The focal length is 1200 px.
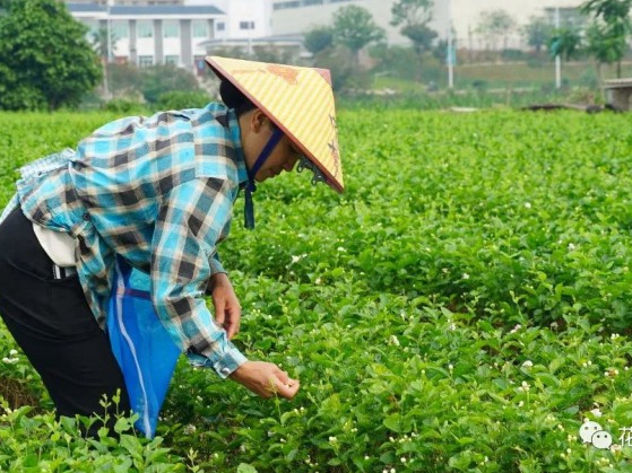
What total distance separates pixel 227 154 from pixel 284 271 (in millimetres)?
3465

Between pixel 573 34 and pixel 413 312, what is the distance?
39.1 meters

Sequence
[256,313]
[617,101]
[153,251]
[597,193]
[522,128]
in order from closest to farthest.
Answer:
[153,251], [256,313], [597,193], [522,128], [617,101]

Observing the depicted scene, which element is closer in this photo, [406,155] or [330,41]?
[406,155]

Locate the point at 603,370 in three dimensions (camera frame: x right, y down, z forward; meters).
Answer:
(1.05, 0.49, 4.38)

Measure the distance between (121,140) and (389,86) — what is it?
2547 inches

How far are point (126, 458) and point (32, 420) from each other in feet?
1.49

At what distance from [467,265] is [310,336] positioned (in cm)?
179

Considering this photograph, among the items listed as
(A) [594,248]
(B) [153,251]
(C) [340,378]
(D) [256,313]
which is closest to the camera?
(B) [153,251]

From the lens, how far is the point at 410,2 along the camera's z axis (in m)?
77.9

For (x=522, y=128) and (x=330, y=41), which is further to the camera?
(x=330, y=41)

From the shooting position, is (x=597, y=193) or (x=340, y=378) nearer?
(x=340, y=378)

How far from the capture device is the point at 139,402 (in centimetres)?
378

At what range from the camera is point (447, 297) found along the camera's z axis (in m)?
5.91

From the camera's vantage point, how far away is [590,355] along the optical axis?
171 inches

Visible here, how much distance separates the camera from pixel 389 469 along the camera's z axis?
3.68 m

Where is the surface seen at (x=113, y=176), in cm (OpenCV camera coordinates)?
(-60, -18, 353)

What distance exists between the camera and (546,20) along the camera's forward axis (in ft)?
257

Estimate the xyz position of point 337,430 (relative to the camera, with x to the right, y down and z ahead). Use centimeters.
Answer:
(7, 59, 365)

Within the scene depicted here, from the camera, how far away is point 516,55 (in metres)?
70.9

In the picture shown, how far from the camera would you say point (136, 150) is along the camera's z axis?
3.53 meters

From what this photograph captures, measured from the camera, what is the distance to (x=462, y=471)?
3.30 metres

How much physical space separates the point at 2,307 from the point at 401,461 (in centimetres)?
133
